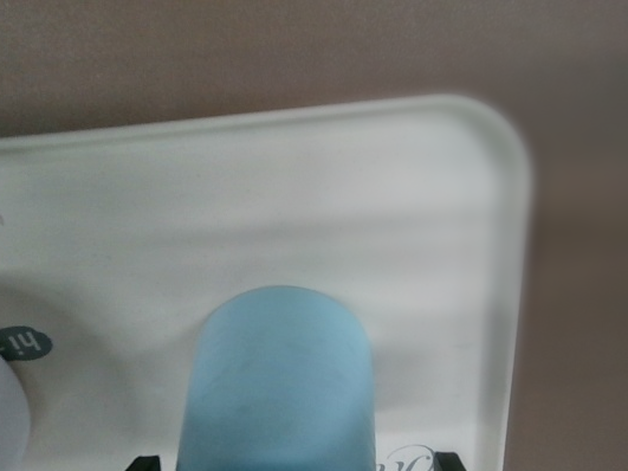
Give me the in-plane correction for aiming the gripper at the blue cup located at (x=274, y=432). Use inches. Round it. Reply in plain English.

To center the blue cup located at (x=274, y=432) on the tool axis, the gripper moves 0 inches left and 1 inch up.

